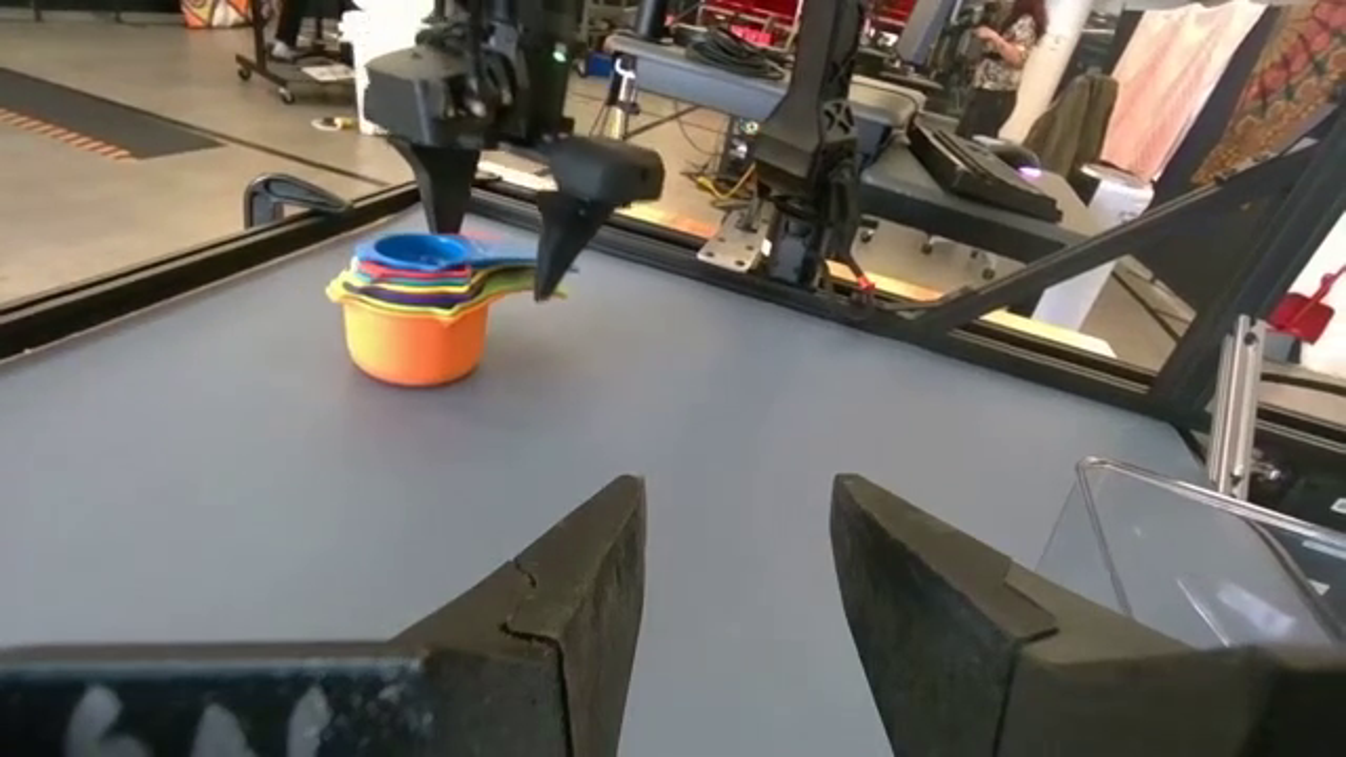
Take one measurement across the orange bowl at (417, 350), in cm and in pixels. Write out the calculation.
Real size ≈ 7.6 cm
Edges: (348, 342), (482, 348)
Size in pixels = sqrt((482 - 348)^2 + (348 - 342)^2) = 134 px
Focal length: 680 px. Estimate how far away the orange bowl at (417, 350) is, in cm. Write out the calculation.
Depth = focal length * real size / size in pixels = 680 * 7.6 / 134 = 38.6 cm
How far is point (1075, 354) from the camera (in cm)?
63.5
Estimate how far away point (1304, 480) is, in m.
0.580
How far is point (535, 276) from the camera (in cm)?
40.4
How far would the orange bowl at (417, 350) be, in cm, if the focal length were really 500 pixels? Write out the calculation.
Depth = focal length * real size / size in pixels = 500 * 7.6 / 134 = 28.4 cm
